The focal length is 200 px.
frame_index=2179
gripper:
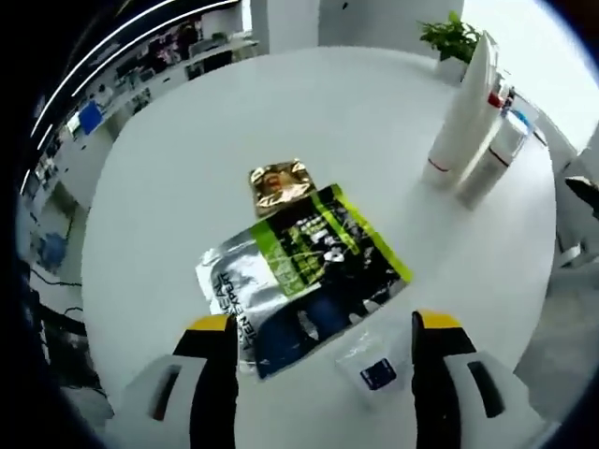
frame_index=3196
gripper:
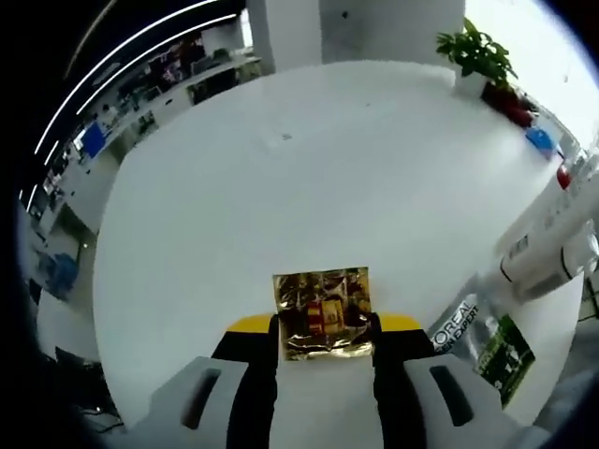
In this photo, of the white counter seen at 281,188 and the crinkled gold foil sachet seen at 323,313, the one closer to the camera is the crinkled gold foil sachet.
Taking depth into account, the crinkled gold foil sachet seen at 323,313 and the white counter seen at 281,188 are 161 mm apart.
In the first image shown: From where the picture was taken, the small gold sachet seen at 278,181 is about 201 mm away.
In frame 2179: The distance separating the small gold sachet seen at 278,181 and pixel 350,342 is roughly 166 mm.
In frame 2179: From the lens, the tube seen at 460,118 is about 116 mm away.
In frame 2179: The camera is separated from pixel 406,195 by 196 mm.
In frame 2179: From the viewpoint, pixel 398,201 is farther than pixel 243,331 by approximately 60 mm.
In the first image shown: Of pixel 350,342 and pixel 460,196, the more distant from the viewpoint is pixel 460,196.
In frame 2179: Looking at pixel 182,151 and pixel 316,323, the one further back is pixel 182,151.
